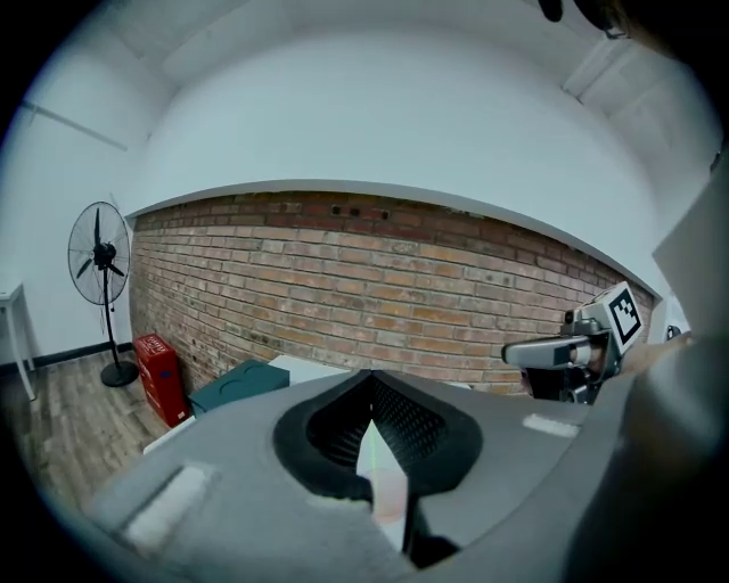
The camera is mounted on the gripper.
> What distance separates the spot at pixel [221, 190] from the camera?
584 mm
> I need the actual distance from the spot at pixel [366, 244] to the spot at pixel [357, 140], not the on-screen one.
377 mm
> What depth does the camera see the spot at pixel [476, 167] at?
452 mm
> which one closer to camera, the spot at pixel [451, 177] or the spot at pixel [366, 244]?
the spot at pixel [451, 177]
> Which object has the greater depth, the spot at pixel [444, 378] or the spot at pixel [357, 140]?
the spot at pixel [444, 378]
> At what distance from the camera does the spot at pixel [469, 364] appear?
606 mm
